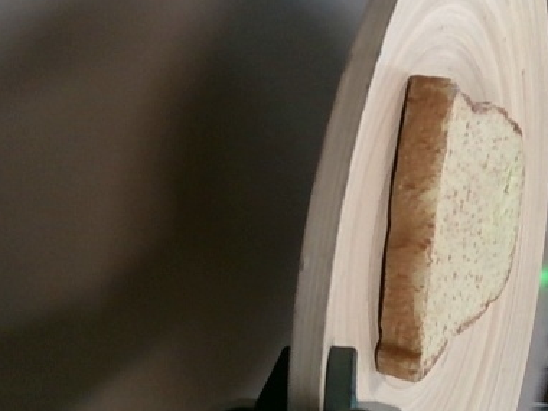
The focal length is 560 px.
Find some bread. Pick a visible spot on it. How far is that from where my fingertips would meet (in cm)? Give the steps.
Where the fingertips would meet: pixel (314, 400), depth ≈ 16.4 cm
Bread: pixel (457, 176), depth ≈ 22.5 cm
Forward = object depth - fingertip depth = 22.5 - 16.4 = 6.1 cm
Right of the fingertips ≈ 5.4 cm
Down from the fingertips ≈ -6.7 cm
Distance = √(forward² + right² + down²) = √(6.1² + 5.4² + (-6.7)²) = 10.5 cm
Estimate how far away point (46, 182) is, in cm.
15.6
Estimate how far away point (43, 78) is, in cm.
15.3
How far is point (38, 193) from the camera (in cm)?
15.4
